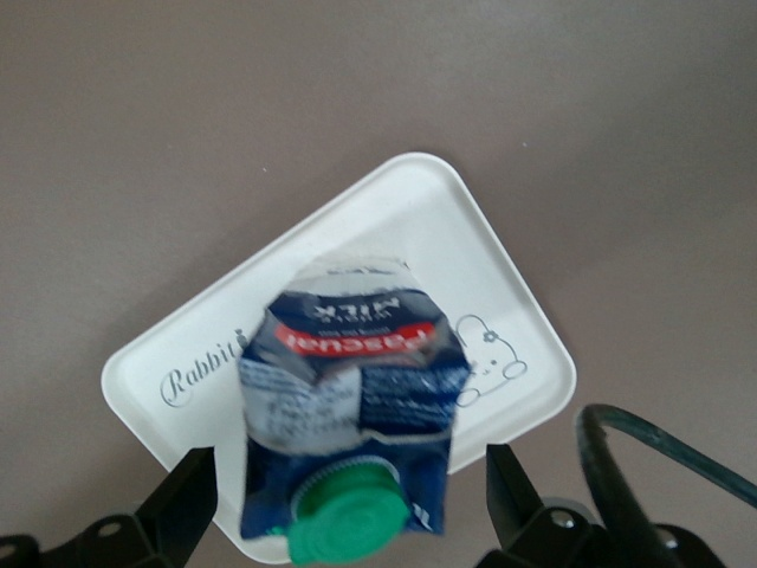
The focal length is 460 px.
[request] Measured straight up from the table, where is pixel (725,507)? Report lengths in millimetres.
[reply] 0 mm
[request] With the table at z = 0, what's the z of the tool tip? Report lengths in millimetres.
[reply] 171 mm
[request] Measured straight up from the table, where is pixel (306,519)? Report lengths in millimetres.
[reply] 202 mm
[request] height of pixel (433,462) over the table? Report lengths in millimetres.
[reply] 188 mm
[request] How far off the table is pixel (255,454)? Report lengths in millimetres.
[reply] 187 mm
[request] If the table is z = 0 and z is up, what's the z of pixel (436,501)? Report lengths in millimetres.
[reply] 192 mm
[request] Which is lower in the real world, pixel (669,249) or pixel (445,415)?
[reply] Pixel (669,249)
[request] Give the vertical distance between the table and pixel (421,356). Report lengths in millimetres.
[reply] 169 mm
